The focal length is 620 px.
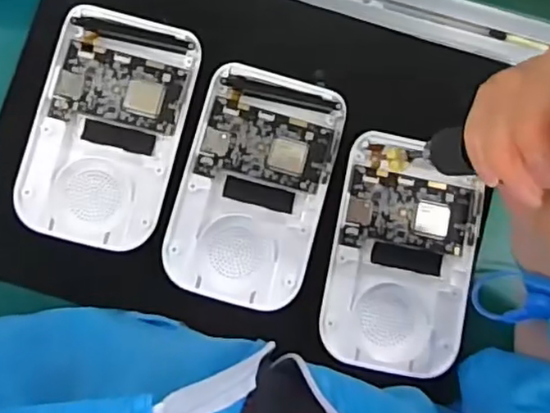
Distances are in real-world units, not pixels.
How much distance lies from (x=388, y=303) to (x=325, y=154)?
11.1 centimetres

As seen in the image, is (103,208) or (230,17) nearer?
(103,208)

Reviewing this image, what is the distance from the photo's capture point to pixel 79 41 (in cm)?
41.2

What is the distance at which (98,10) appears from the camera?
40.3 cm

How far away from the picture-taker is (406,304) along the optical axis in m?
0.435

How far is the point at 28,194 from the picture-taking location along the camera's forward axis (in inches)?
15.73

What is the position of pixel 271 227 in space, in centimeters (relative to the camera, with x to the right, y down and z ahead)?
(-0.3, 1.4, 42.6)

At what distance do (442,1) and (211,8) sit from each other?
201 mm

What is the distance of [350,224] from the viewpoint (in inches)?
16.89

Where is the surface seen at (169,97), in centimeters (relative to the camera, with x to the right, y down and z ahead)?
(-7.3, -7.6, 41.7)

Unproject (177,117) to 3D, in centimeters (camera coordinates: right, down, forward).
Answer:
(-6.7, -6.1, 41.6)

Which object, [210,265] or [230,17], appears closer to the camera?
[210,265]

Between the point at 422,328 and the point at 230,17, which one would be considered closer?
the point at 422,328

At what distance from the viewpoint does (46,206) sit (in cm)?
40.3

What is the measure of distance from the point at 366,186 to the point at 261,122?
0.086 m

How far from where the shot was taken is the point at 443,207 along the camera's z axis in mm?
437

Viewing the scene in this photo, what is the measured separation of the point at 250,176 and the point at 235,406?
0.180 m

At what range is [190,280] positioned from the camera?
1.343ft

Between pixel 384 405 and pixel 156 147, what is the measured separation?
0.712 ft

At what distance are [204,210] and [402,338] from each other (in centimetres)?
16.0

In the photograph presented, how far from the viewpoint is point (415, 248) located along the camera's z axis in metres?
0.436
